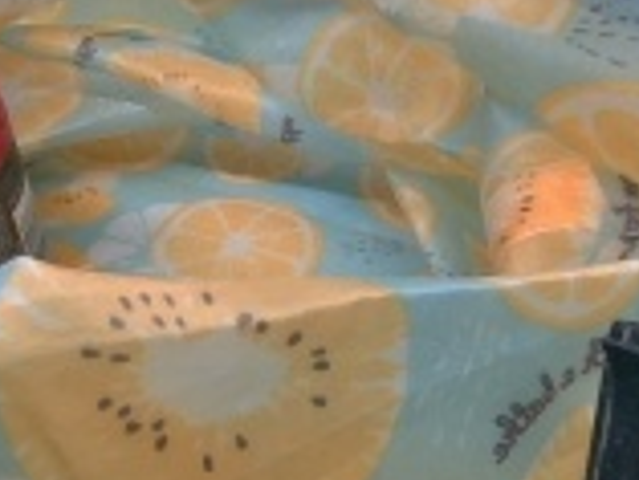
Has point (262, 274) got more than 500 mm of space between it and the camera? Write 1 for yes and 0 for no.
0
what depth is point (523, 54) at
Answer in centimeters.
17.5 cm
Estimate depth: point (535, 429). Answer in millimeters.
98 mm
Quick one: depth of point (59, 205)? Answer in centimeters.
26.7 cm
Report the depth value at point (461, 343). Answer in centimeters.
10.5 cm
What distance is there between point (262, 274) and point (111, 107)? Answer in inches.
2.7 in
